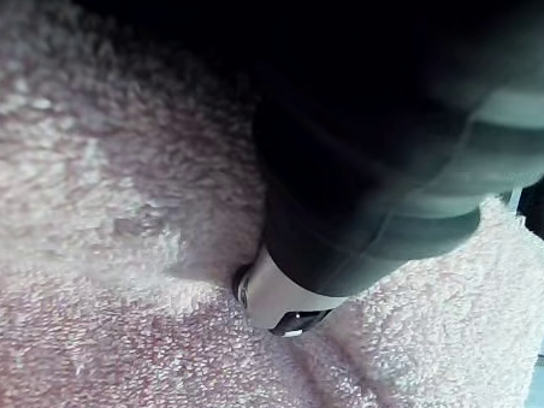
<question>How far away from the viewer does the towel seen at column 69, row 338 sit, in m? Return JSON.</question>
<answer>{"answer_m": 0.100}</answer>
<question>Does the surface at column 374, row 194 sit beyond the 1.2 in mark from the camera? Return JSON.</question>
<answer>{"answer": true}</answer>
